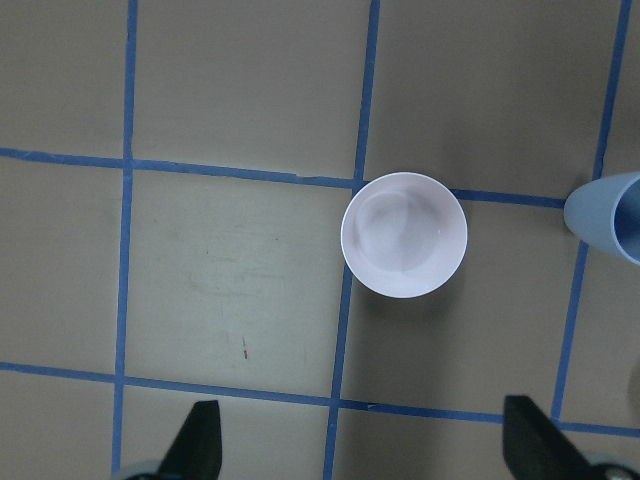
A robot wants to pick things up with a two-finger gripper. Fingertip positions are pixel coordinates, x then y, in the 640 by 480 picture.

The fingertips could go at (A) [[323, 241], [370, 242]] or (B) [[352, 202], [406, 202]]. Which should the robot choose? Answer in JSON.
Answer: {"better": "A", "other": "too_narrow"}

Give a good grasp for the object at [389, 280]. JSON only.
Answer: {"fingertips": [[424, 215], [459, 190]]}

